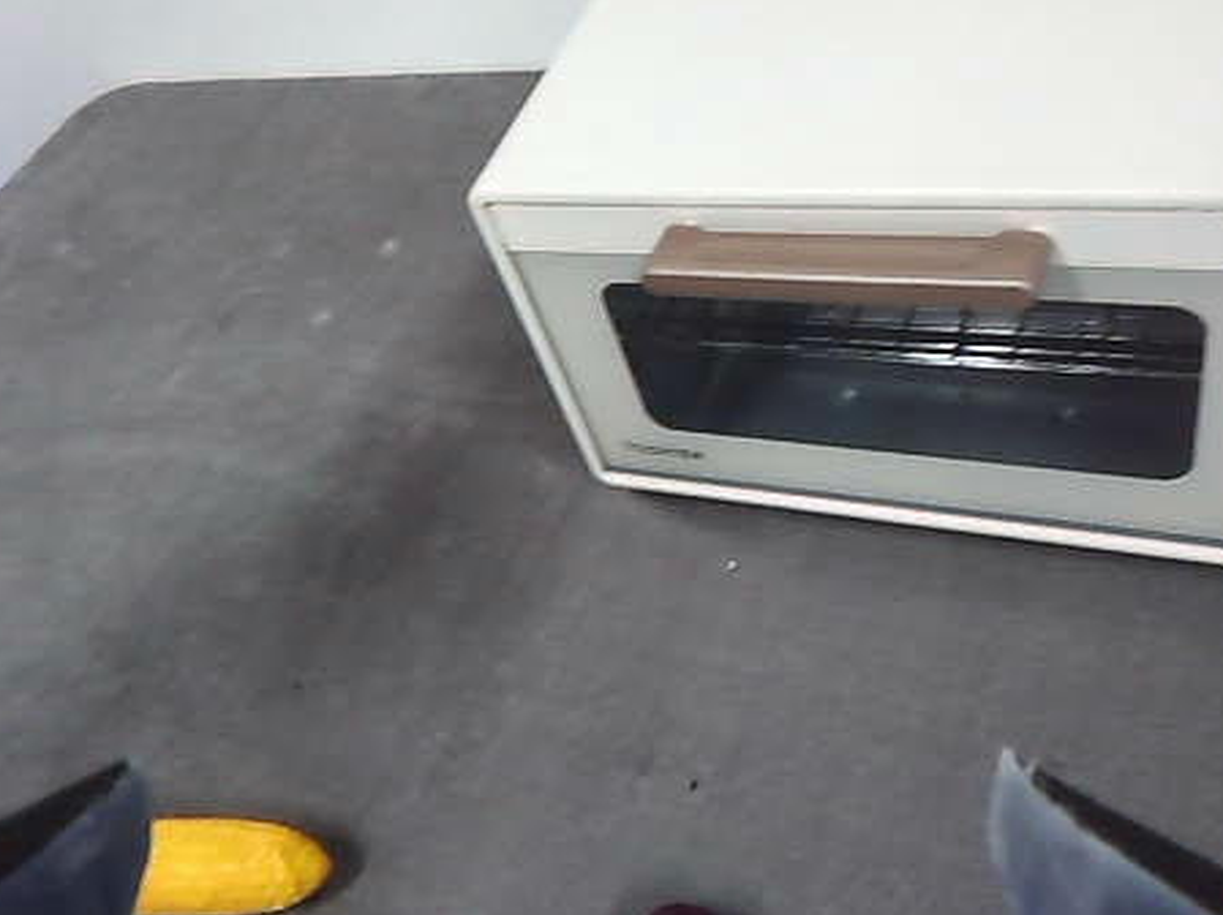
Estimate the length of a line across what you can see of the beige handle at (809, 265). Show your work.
Real size ≈ 12.9 cm
Opposite edges: (649, 263), (1044, 270)
Size in pixels = √((1044 − 649)² + (270 − 263)²) = 395 px
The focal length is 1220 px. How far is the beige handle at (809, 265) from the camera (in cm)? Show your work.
Depth = focal length × real size ÷ size in pixels = 1220 × 12.9 ÷ 395 = 39.8 cm
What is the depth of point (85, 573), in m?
0.70
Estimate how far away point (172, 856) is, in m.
0.52
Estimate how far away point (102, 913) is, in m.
0.12
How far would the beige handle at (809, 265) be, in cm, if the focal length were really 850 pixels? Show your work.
Depth = focal length × real size ÷ size in pixels = 850 × 12.9 ÷ 395 = 27.8 cm
